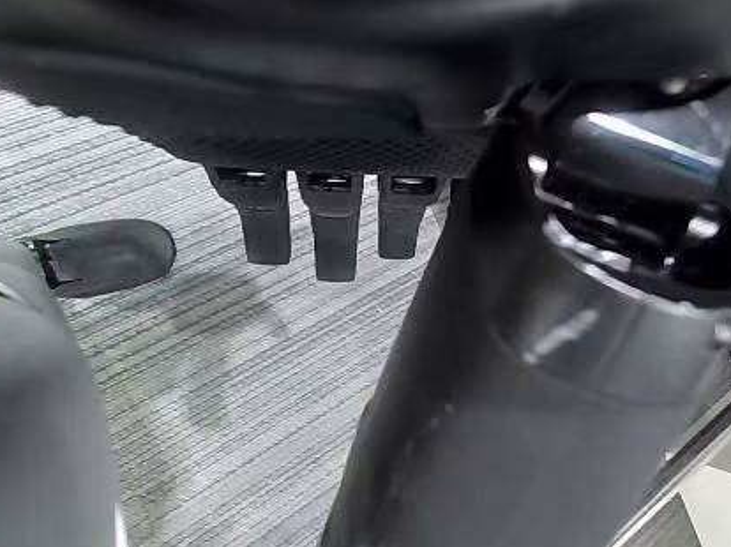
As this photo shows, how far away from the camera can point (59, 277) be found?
526 mm

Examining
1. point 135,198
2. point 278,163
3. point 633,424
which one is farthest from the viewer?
point 135,198

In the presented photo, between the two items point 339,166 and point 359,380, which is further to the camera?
point 359,380

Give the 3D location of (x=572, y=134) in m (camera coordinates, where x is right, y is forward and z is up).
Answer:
(0.027, 0.067, 0.018)

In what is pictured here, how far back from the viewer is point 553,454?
75 mm

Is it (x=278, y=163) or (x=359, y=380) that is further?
(x=359, y=380)

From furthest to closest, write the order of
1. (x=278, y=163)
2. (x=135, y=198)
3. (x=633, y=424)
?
(x=135, y=198) > (x=278, y=163) > (x=633, y=424)

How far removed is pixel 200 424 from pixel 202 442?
0.020m

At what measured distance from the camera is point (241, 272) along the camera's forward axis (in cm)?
61.8

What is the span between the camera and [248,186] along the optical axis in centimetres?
11.4

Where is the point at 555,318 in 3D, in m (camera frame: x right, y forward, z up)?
(0.024, 0.066, -0.006)

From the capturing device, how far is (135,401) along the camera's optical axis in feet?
1.920

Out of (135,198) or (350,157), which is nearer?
(350,157)

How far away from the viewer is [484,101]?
6.3cm

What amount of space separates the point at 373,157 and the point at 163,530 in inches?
24.86

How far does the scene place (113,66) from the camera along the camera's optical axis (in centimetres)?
5.8

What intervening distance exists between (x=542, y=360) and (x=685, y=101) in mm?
37

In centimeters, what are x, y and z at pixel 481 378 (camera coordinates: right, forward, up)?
(1.7, 7.6, -1.5)

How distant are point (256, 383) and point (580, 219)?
594mm

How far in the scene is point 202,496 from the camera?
0.611 m

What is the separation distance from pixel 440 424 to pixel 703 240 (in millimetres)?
46

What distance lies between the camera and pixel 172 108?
0.066m

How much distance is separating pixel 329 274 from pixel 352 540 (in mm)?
89
